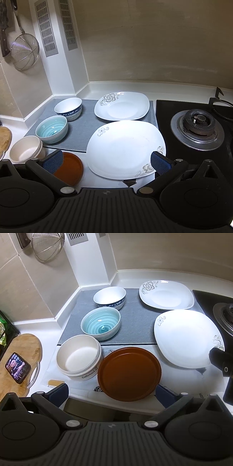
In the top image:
Is the teal bowl near x=51, y=129 nearer the camera than the smaller floral plate near x=122, y=106 is?
(1) Yes
(2) No

(1) Yes

How far does the camera sit from the large white floral plate near x=124, y=149?
(1) 79 mm
(2) 356 mm
(3) 216 mm
(4) 131 mm

(2) 356 mm

Judging by depth only, is the burner near x=198, y=125 nearer to the viewer than the spot at x=112, y=26?
(1) Yes
(2) No

(1) Yes

Which one's nearer, the brown round plate near x=71, y=168 or the cream bowl near x=26, y=149?
(1) the cream bowl
(2) the brown round plate

(2) the brown round plate

How much extra depth does the spot at x=85, y=38 have over the spot at x=14, y=106?
(1) 57 mm
(2) 84 mm
(3) 186 mm
(4) 125 mm

(4) 125 mm

